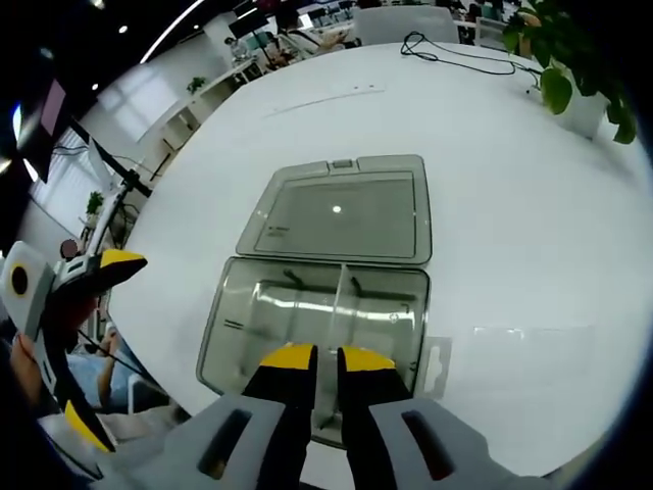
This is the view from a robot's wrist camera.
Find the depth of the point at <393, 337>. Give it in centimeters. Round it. 14
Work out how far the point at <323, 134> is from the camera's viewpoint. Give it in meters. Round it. 0.30
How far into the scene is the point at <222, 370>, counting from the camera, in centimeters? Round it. 15
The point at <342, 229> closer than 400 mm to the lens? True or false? True.
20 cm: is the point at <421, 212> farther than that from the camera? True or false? False.
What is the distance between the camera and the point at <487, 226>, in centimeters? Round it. 15
